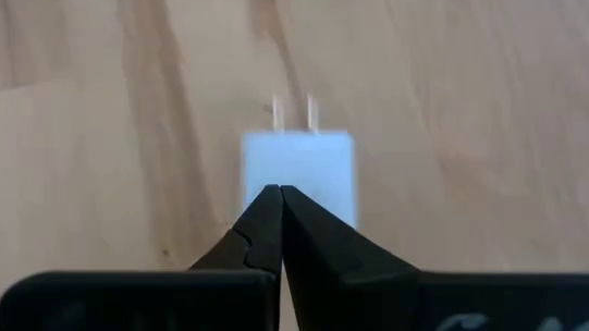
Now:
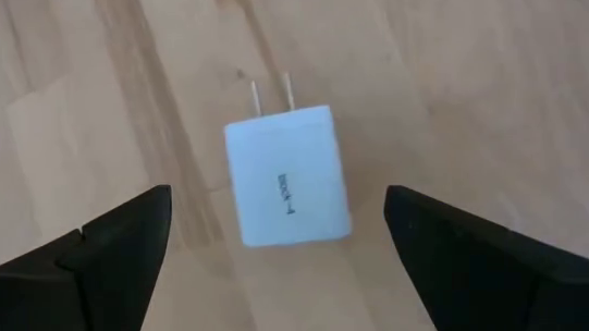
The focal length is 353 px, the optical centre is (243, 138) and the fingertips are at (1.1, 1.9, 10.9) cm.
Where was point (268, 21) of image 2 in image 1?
[301, 56]
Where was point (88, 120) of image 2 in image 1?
[85, 127]
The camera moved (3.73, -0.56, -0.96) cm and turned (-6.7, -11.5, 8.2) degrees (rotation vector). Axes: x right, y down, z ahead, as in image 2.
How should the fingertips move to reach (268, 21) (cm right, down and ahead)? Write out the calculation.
Match in image 1: (301, 56)
Lens distortion: small
With the camera's turn undone = (301, 56) rotated by (6.7, 11.5, -8.2) degrees = (364, -8)
Parallax in x = 364 − 268 = 96 px
Pixels from centre = 364 − 243 = 121 px
Depth = (focal length × move right − pixels from centre × move ahead) ÷ parallax = (353 × 3.73 − 121 × (-0.96)) ÷ 96 = (1316.69 − (-116.16)) ÷ 96 = 1432.85 ÷ 96 = 14.9 cm
Right of the camera = (x − centre x) × depth ÷ focal length = (268 − 243) × 14.9 ÷ 353 = 1.1 cm
Down from the camera = (y − centre y) × depth ÷ focal length = (21 − 138) × 14.9 ÷ 353 = -4.9 cm
From the fingertips = (right, down, depth) − fingertips = (1.1, -4.9, 14.9) − (1.1, 1.9, 10.9) = (0.0, -6.8, 4.0) cm
Between the fingers? no
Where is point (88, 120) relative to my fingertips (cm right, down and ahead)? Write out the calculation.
Match in image 1: (85, 127)
Lens distortion: small
With the camera's turn undone = (85, 127) rotated by (6.7, 11.5, -8.2) degrees = (160, 104)
Parallax in x = 160 − 88 = 72 px
Pixels from centre = 160 − 243 = -83 px
Depth = (focal length × move right − pixels from centre × move ahead) ÷ parallax = (353 × 3.73 − (-83) × (-0.96)) ÷ 72 = (1316.69 − 79.68) ÷ 72 = 1237.01 ÷ 72 = 17.2 cm
Right of the camera = (x − centre x) × depth ÷ focal length = (88 − 243) × 17.2 ÷ 353 = -7.6 cm
Down from the camera = (y − centre y) × depth ÷ focal length = (120 − 138) × 17.2 ÷ 353 = -0.9 cm
From the fingertips = (right, down, depth) − fingertips = (-7.6, -0.9, 17.2) − (1.1, 1.9, 10.9) = (-8.7, -2.8, 6.3) cm
Between the fingers? no
